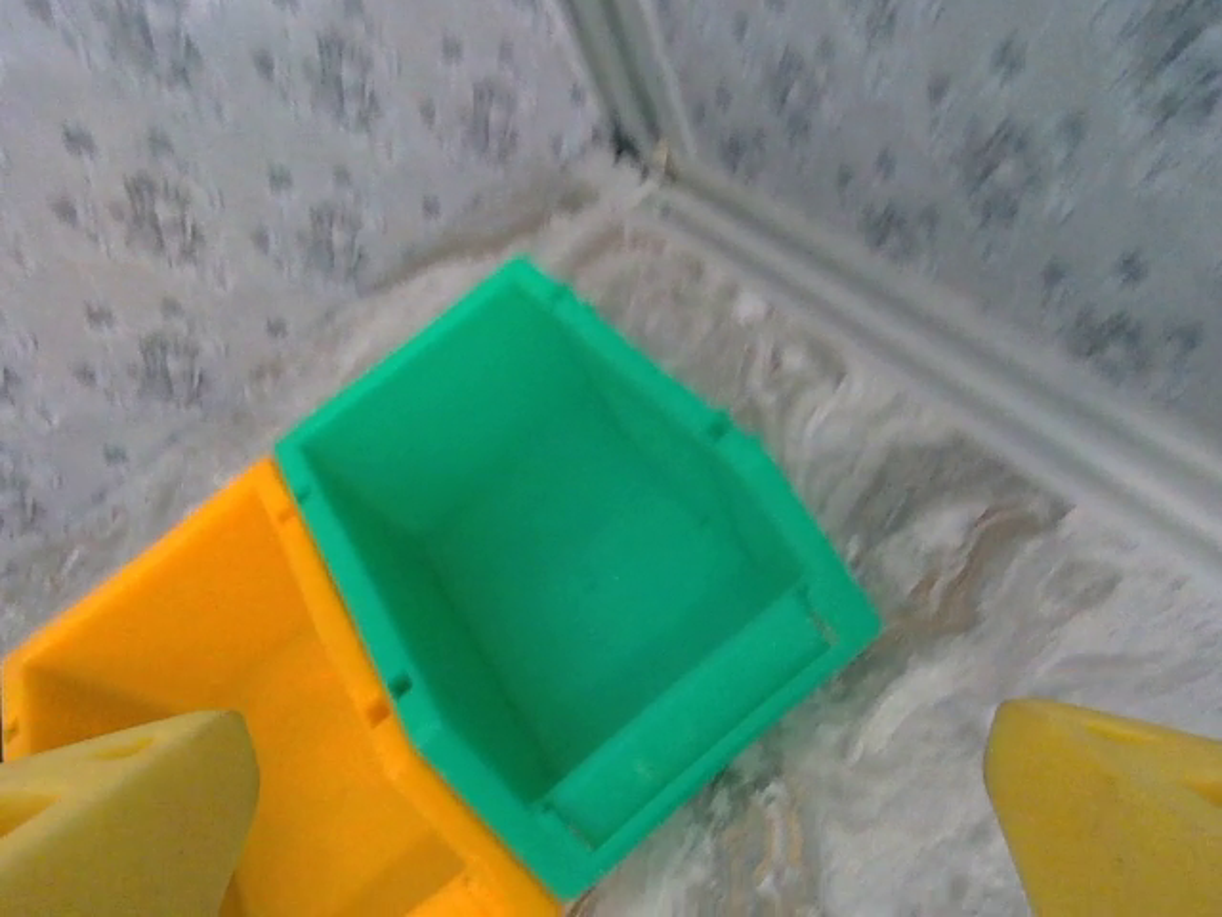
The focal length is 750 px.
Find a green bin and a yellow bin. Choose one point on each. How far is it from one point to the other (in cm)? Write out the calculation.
Green bin: pixel (587, 581), depth: about 29.0 cm
Yellow bin: pixel (226, 619), depth: about 29.8 cm
Difference in the image plane: about 14.6 cm
Depth difference = 29.8 - 29.0 = 0.8 cm
Straight-line distance = sqrt(difference in the image plane^2 + depth difference^2) = sqrt(14.6^2 + 0.8^2) = 14.6 cm
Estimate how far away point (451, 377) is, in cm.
28.9
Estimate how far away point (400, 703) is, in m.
0.197
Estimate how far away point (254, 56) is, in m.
0.355
